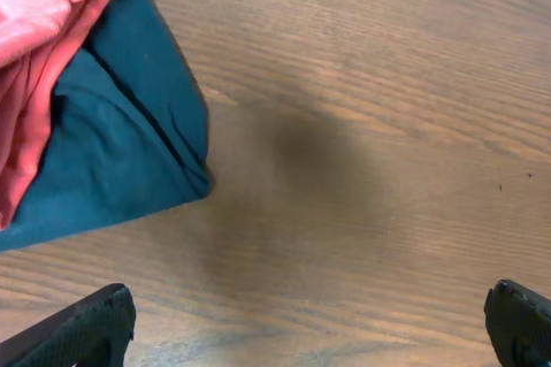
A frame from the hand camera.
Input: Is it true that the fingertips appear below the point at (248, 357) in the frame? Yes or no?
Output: No
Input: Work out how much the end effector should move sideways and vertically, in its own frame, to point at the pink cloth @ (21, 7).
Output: 18.2 cm to the left; 6.2 cm up
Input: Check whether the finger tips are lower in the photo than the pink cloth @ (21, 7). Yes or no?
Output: Yes
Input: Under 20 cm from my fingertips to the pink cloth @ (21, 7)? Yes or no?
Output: No
